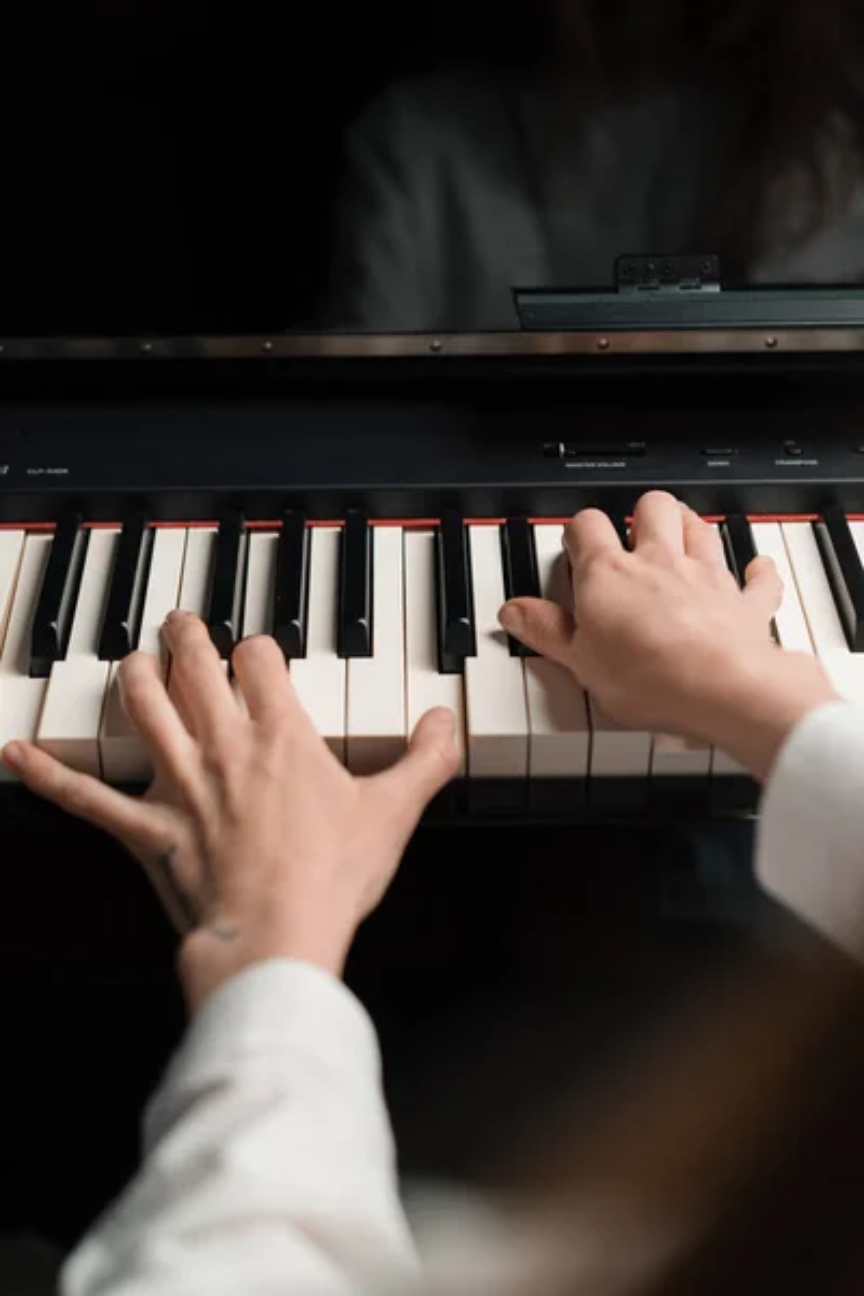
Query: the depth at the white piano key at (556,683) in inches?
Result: About 32.4 in from the camera.
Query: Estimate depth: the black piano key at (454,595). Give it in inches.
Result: About 33.5 in.
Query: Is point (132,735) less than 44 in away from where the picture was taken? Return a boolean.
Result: True
